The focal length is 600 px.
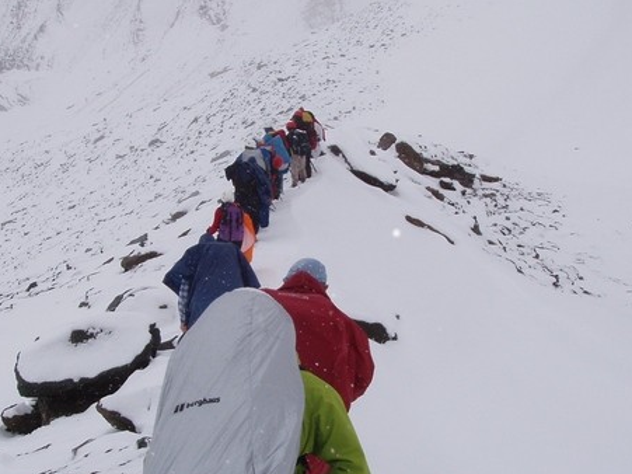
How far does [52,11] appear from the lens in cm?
6457

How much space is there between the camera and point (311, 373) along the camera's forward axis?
272 centimetres

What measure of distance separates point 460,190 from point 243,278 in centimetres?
1176

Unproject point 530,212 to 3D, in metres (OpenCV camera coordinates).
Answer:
(5.50, -0.62, 15.89)

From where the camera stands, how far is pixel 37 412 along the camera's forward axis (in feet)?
23.6

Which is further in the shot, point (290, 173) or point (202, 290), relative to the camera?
point (290, 173)

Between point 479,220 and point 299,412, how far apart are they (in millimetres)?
13158

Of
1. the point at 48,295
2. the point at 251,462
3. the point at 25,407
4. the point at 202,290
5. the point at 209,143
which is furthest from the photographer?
the point at 209,143

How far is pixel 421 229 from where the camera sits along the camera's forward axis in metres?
11.9

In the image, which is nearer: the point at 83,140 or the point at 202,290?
the point at 202,290

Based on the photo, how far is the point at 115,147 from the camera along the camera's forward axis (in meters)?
28.7

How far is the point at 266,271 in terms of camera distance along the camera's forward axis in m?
8.69

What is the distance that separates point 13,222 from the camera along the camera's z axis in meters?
23.2

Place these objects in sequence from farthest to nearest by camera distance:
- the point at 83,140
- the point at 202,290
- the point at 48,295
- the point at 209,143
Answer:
the point at 83,140 → the point at 209,143 → the point at 48,295 → the point at 202,290

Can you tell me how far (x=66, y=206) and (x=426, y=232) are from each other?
52.2ft

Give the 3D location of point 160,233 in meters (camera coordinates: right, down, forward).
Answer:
(-3.48, -0.08, 13.25)

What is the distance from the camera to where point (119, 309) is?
8.71m

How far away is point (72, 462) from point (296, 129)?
876 centimetres

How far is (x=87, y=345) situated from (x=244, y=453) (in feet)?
19.3

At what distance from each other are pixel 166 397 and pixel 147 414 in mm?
3718

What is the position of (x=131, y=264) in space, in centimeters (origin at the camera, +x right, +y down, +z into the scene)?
(-356, 53, 1135)

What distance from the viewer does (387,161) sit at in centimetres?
1516
